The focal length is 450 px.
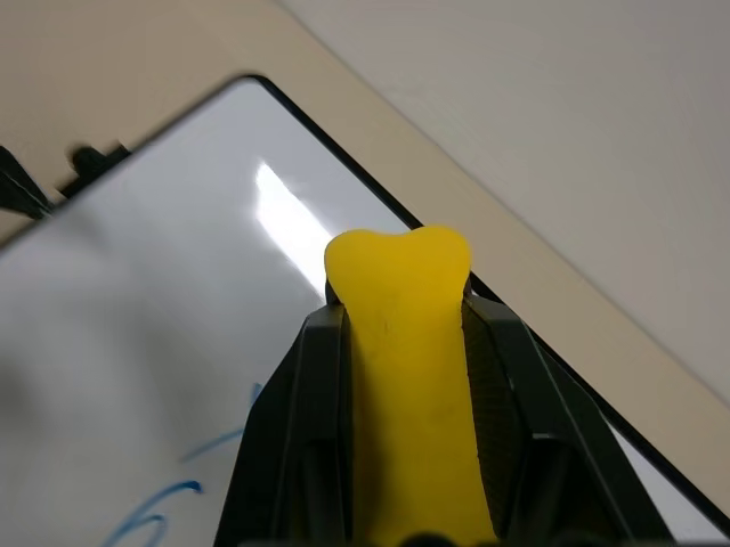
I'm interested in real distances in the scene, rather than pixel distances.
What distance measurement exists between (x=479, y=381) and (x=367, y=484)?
0.092 feet

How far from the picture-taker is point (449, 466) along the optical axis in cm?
8.3

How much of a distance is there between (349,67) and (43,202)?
15.1 cm

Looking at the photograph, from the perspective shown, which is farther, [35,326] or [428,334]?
[35,326]

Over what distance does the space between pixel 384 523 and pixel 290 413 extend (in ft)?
0.107

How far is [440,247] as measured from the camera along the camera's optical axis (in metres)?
0.102

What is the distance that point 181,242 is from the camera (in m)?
0.185

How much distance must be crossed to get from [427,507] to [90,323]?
0.155m

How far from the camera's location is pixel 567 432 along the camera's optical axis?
62 mm

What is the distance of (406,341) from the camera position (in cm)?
9.3

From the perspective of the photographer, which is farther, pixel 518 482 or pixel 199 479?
pixel 199 479

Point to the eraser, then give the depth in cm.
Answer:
(406,377), 9.0 cm

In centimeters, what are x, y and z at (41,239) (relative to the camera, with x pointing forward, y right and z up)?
(18.9, -13.5, 1.4)

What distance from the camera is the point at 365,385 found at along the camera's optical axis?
89mm

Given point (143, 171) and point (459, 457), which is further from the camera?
point (143, 171)

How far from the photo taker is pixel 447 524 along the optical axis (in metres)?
0.079

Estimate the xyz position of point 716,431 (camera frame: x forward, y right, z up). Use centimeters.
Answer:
(16.5, 13.3, -5.9)

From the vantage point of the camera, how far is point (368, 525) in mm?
80
